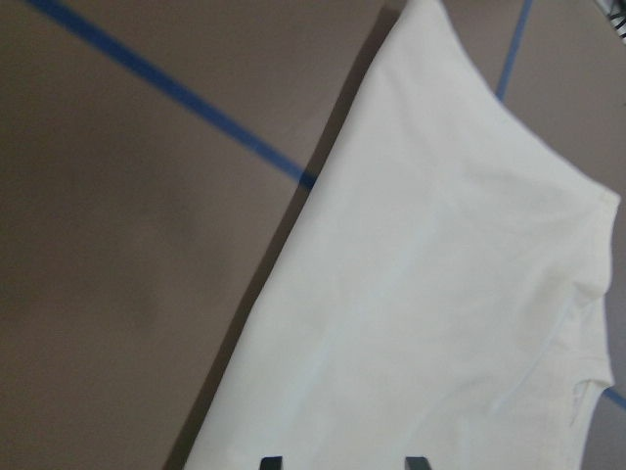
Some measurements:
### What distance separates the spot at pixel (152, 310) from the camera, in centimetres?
The spot at pixel (152, 310) sits about 22.0 cm away.

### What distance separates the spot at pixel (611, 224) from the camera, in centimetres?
The spot at pixel (611, 224) sits about 44.8 cm away.

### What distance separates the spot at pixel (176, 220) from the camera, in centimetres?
The spot at pixel (176, 220) sits about 22.9 cm away.

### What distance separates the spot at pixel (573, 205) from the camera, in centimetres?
The spot at pixel (573, 205) sits about 42.7 cm away.

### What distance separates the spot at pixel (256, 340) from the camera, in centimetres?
The spot at pixel (256, 340) sits about 24.8 cm away.

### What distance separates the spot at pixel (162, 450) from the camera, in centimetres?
The spot at pixel (162, 450) sits about 21.6 cm away.

